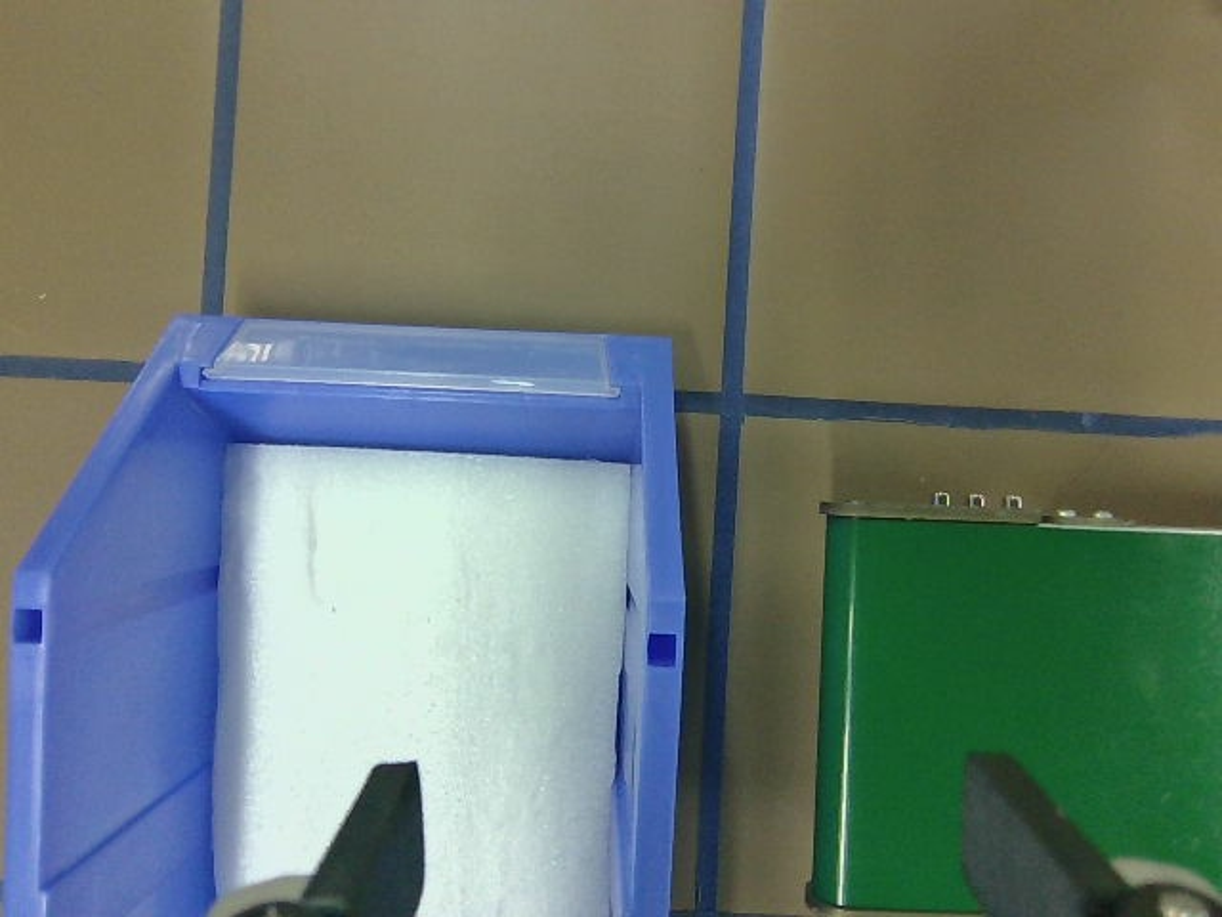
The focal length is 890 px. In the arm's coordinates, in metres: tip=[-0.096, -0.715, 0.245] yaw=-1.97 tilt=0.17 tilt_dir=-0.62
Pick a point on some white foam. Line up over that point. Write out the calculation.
White foam: pixel (422, 602)
Spot straight below the gripper: (647, 668)
Offset right in the picture ≈ -0.088 m
Offset up in the picture ≈ 0.012 m
Picture right, in the arm's axes = (cos(yaw), sin(yaw)) = (cos(-1.97), sin(-1.97)) = (-0.389, -0.921)
Picture up, in the arm's axes = (-sin(yaw), cos(yaw)) = (0.921, -0.389)
Move = offset right × picture right + offset up × picture up = -0.088 × (-0.389, -0.921) + 0.012 × (0.921, -0.389) = (0.045, 0.076) m
Goal = tip + move = (-0.096, -0.715) + (0.045, 0.076) = (-0.051, -0.639) m
Distance to move = √(0.045² + 0.076²) = 0.088 m
Already lined up (within 0.02 m)? 0.088 ≥ 0.02, so no
